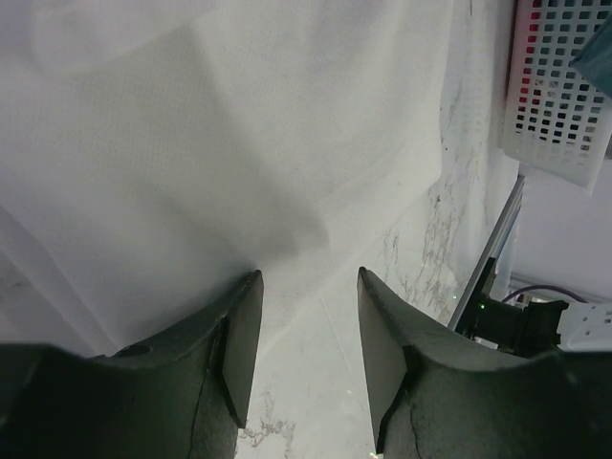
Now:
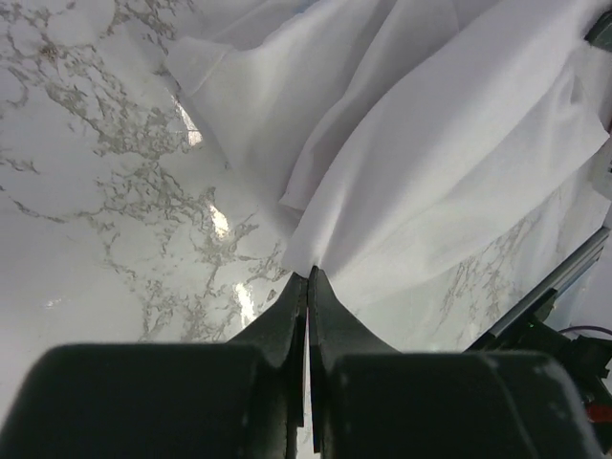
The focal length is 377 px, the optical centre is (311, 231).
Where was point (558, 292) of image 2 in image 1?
[496, 257]
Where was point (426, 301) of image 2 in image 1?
hidden
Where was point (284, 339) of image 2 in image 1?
on the gripper
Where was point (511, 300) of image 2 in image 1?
[457, 294]
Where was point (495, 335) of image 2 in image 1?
[453, 327]
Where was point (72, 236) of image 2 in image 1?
out of view
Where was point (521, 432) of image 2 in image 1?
on the gripper
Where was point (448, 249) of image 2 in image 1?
hidden
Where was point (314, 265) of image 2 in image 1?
moved
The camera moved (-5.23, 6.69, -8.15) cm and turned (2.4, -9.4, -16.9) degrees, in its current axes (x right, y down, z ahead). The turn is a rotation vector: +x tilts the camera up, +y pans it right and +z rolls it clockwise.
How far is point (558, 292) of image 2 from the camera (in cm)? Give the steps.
Same point in image 1: (496, 257)
Lens distortion: small
Without the rotation = (496, 257) rotated by (-2.4, 9.4, 16.9) degrees = (561, 344)
Disparity in y = 344 - 292 = 52 px
Pixels from centre = 344 - 231 = 113 px
Depth = (focal length * move down - pixels from centre * move ahead) / disparity = (377 * 6.69 - 113 * (-8.15)) / 52 = (2522.13 - (-920.95)) / 52 = 3443.08 / 52 = 66.2 cm
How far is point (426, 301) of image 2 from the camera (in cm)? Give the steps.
Same point in image 1: hidden, so can't triangulate
Depth ≈ 36.6 cm
